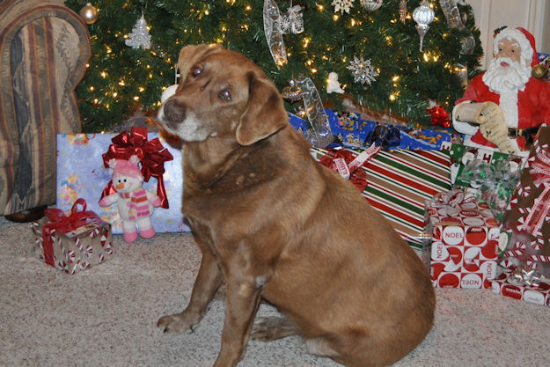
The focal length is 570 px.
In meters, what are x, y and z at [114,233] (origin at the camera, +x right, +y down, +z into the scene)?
(-0.76, 0.24, 2.72)

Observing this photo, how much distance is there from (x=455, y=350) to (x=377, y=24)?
166cm

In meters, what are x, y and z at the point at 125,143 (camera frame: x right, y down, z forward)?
(-0.68, -0.18, 2.60)

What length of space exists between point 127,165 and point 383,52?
138 cm

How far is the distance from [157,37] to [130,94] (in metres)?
0.33

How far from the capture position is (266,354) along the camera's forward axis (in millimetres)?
1939

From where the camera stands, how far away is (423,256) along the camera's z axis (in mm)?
2514

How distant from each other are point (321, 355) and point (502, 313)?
31.8 inches

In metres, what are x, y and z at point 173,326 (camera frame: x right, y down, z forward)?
(-0.36, 0.50, 2.02)

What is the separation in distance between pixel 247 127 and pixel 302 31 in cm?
130

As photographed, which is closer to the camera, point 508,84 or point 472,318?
point 472,318

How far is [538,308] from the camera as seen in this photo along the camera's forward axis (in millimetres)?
2213

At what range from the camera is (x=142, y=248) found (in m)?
2.62

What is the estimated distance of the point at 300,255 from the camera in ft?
5.64

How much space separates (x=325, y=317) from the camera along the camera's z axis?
176 centimetres

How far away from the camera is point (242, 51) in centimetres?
280

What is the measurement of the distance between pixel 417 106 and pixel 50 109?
1.84 meters

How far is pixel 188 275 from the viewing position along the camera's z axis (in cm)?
241

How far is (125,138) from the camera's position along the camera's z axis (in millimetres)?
2594

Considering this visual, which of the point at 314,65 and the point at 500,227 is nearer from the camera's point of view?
the point at 500,227

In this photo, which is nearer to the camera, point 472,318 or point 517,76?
point 472,318
